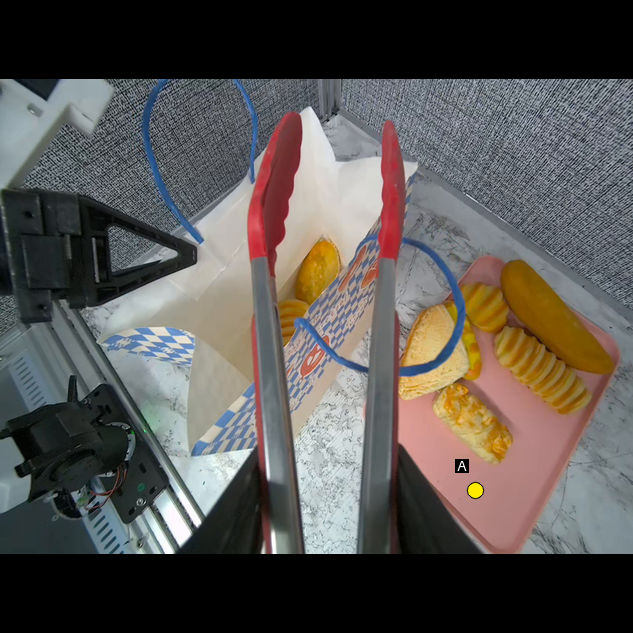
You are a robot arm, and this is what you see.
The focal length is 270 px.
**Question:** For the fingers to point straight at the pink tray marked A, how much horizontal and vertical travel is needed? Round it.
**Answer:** The move is 22 cm to the right and 31 cm down.

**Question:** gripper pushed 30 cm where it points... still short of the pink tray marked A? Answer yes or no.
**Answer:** no

